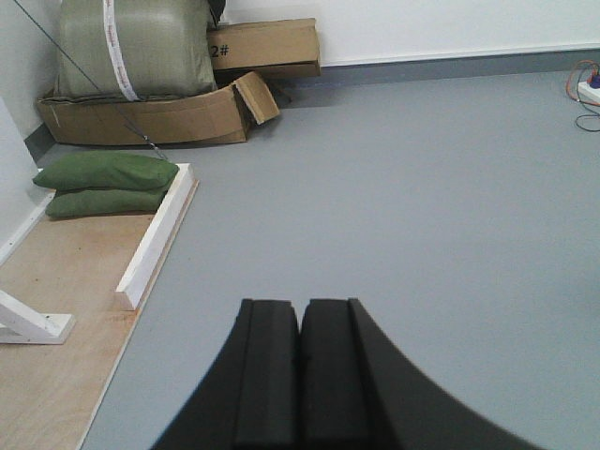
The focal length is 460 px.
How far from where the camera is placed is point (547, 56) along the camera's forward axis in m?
2.320

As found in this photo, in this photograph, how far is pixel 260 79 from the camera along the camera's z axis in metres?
2.167

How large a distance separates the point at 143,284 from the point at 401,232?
81.8 cm

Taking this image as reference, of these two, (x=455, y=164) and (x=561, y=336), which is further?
(x=455, y=164)

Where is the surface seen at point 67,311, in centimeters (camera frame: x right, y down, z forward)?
(-67.5, 29.5, 136.0)

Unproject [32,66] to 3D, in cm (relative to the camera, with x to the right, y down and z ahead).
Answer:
(-121.7, -65.7, 213.2)

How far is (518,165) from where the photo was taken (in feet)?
5.719

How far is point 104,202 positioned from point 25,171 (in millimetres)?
327

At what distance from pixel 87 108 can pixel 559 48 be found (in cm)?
222.2

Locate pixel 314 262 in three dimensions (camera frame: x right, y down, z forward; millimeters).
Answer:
(45, 161, 1445)

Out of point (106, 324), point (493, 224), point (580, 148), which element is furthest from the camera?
point (580, 148)

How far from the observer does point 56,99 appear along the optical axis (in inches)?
76.71

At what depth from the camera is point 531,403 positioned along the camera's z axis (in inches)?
40.25

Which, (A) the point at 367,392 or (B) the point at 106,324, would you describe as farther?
(B) the point at 106,324

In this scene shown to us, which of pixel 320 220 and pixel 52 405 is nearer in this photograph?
pixel 52 405

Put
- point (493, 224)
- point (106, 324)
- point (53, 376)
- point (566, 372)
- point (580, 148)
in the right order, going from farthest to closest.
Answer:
point (580, 148)
point (493, 224)
point (106, 324)
point (53, 376)
point (566, 372)

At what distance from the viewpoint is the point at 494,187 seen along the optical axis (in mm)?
1650

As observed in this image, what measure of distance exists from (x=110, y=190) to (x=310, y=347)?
5.581ft

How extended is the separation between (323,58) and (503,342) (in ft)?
5.671

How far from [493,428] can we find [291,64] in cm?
214.3

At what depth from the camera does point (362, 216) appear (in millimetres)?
1601

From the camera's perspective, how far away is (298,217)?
5.341 feet

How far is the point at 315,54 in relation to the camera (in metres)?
2.093
